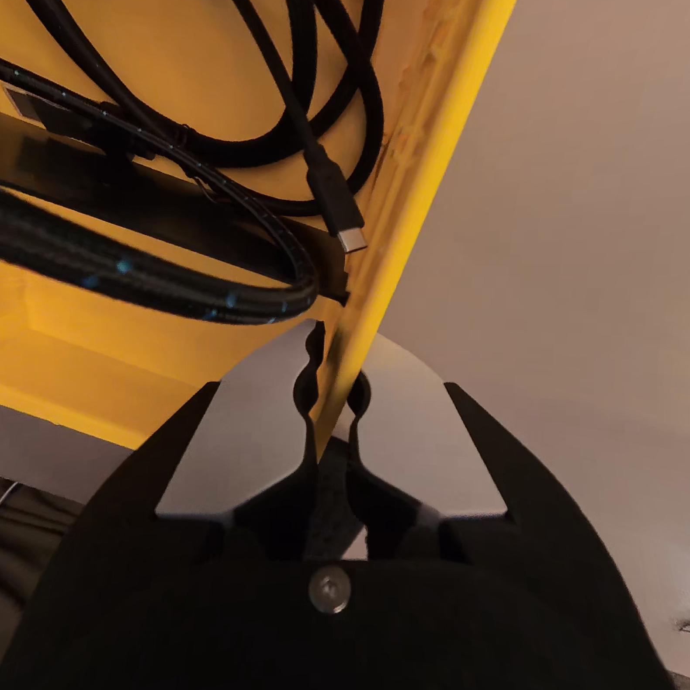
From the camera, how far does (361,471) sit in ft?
0.235

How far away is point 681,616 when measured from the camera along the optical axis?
13.85 inches

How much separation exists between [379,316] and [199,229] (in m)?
0.083

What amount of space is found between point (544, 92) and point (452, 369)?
136 mm

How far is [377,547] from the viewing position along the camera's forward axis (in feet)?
0.935

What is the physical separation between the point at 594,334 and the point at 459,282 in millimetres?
78

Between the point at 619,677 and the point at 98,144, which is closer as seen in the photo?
the point at 619,677

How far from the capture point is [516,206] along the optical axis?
0.166 m

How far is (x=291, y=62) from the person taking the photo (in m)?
0.144

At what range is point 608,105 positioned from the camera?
0.145 meters

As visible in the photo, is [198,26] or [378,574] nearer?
[378,574]

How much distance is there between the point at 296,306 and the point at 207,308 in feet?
0.079

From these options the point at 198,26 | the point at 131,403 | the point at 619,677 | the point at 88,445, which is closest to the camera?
the point at 619,677

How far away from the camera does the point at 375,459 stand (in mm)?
74

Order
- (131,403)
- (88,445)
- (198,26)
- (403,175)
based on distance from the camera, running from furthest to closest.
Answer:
(88,445) → (131,403) → (198,26) → (403,175)

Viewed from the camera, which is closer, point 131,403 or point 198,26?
point 198,26

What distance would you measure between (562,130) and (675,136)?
0.044 metres

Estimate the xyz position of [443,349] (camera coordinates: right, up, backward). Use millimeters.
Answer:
(57, -3, -206)

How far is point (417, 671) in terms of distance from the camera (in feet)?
0.141

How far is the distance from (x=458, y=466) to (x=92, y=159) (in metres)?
0.186

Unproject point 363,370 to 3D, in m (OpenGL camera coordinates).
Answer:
(0.005, -0.007, -0.101)

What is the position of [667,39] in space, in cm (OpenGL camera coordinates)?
(11.9, 11.3, -13.4)

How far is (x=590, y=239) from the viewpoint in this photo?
170 mm
